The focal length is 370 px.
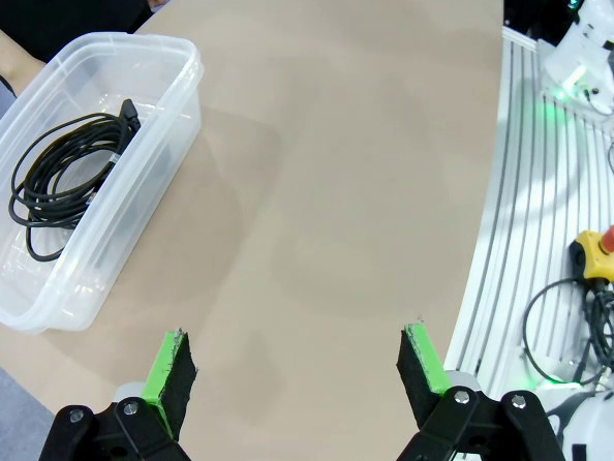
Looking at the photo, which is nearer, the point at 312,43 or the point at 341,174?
the point at 341,174

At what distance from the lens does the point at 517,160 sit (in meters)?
0.622

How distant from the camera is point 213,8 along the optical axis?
0.562m

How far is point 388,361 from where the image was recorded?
1.110 ft

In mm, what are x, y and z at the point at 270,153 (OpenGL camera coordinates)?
(-43, 90, -432)

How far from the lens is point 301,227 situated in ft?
1.291

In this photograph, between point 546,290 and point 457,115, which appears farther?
point 546,290

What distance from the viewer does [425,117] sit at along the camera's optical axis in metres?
0.464

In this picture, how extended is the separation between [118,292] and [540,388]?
563 mm

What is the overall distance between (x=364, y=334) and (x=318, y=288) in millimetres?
63

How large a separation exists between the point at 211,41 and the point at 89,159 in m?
0.261

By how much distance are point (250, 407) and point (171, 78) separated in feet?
1.211

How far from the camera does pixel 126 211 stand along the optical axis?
32.5 centimetres

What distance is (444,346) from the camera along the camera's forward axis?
34.4 cm

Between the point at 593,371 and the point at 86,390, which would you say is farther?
the point at 593,371

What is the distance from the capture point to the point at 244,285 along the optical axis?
1.202ft

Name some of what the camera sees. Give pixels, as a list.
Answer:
- bin (179,71)

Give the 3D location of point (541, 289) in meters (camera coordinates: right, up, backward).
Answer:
(0.382, -0.093, -0.523)
